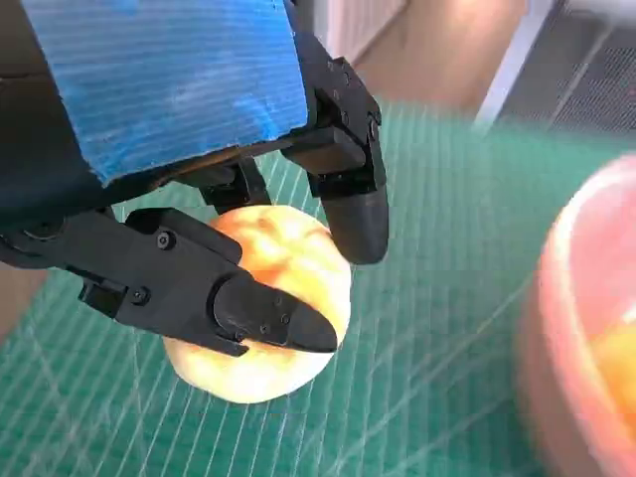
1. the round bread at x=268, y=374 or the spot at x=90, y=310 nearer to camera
round bread at x=268, y=374
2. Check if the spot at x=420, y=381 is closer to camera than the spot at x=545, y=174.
Yes
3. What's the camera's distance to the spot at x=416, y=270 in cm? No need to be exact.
26
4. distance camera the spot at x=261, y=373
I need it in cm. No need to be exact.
13
